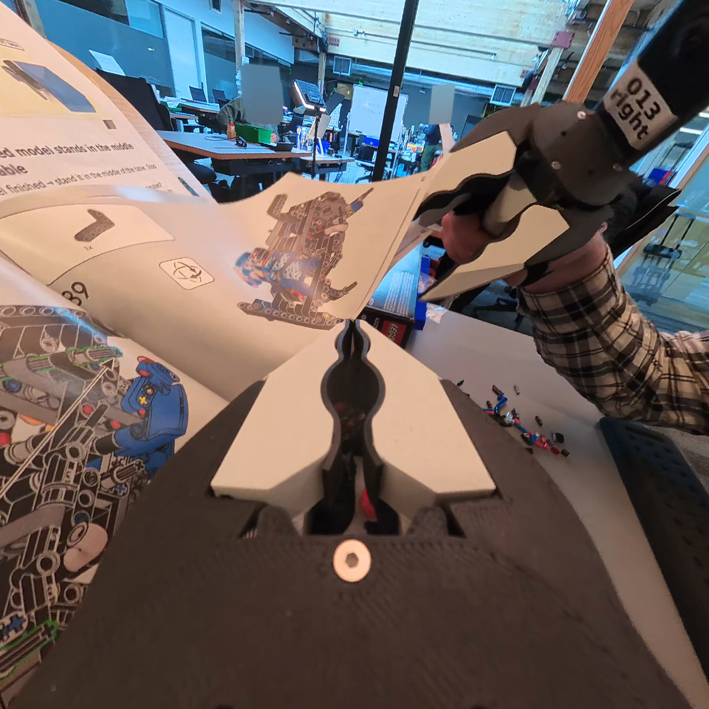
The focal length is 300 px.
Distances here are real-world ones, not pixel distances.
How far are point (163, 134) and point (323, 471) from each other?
9.016ft

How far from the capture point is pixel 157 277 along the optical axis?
0.404 ft

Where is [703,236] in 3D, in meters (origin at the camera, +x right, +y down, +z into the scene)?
(3.871, -1.308, 3.298)

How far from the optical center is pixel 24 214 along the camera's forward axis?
0.115m

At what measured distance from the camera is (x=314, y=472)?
6.8cm

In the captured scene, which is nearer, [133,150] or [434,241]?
[133,150]

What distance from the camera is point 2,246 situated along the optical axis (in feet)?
0.345

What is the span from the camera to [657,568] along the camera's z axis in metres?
0.316

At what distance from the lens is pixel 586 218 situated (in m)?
0.185

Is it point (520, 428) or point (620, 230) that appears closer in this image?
point (520, 428)

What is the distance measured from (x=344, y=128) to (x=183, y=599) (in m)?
6.166

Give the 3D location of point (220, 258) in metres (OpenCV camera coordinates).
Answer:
(-0.067, -0.048, 0.149)

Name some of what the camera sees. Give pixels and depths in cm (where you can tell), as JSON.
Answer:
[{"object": "black pole", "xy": [397, 88], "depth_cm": 121.1}, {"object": "booklet page", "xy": [307, 245], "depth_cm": 17.8}, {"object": "studio light panel", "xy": [308, 94], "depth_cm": 256.6}, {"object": "seated person", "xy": [234, 111]}, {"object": "whiteboard", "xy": [377, 111]}, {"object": "green box", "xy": [253, 134], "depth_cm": 249.5}]

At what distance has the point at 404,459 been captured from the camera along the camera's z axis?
70mm

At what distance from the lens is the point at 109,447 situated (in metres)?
0.089

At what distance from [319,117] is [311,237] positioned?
3.143 m

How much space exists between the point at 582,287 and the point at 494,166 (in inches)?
7.24

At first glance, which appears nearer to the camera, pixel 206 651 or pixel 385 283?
pixel 206 651
